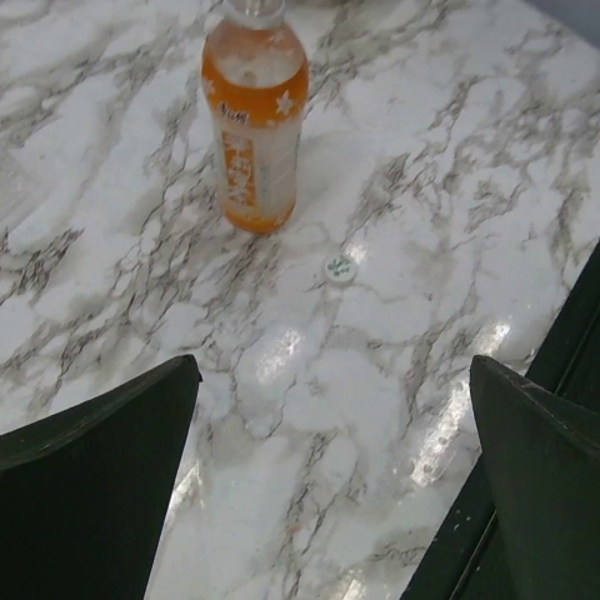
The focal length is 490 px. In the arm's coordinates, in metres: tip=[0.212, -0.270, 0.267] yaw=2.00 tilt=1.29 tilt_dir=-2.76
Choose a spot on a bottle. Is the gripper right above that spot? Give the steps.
Bottle: at (255, 69)
Spot straight below the gripper: (288, 458)
Gap right in the picture: about -0.038 m
Gap up in the picture: about 0.184 m
Picture right, in the arm's axes = (cos(yaw), sin(yaw)) = (cos(2.00), sin(2.00)) = (-0.416, 0.909)
Picture up, in the arm's axes = (-sin(yaw), cos(yaw)) = (-0.909, -0.416)
Move = gap right * picture right + gap up * picture up = -0.038 * (-0.416, 0.909) + 0.184 * (-0.909, -0.416) = (-0.151, -0.111) m
Goal = tip + move = (0.212, -0.270) + (-0.151, -0.111) = (0.061, -0.381) m
Length of the move = sqrt((-0.151)^2 + (-0.111)^2) = 0.187 m
Lined up (within 0.02 m)? 0.187 >= 0.02, so no
